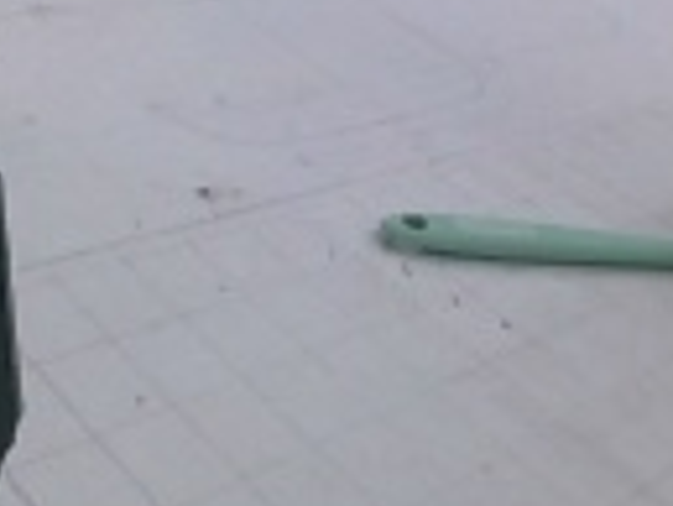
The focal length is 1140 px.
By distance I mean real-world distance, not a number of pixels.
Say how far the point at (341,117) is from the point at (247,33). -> Looks like 6.3 cm.
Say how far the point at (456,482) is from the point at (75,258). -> Looks like 10.6 cm.
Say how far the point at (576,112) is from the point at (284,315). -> Looks like 20.0 cm.
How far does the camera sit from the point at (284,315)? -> Close to 27.8 cm.
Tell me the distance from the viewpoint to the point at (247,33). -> Its depth is about 41.6 cm.
